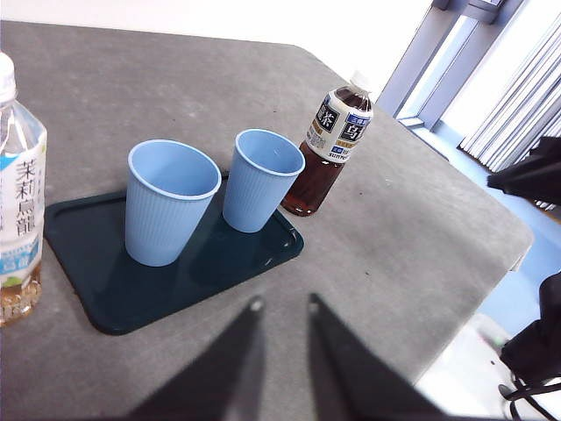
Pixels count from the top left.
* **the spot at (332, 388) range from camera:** 8 cm.
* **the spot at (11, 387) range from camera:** 29 cm.
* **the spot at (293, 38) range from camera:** 113 cm.
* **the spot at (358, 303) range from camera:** 49 cm.
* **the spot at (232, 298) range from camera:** 42 cm.
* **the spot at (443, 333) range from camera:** 51 cm.
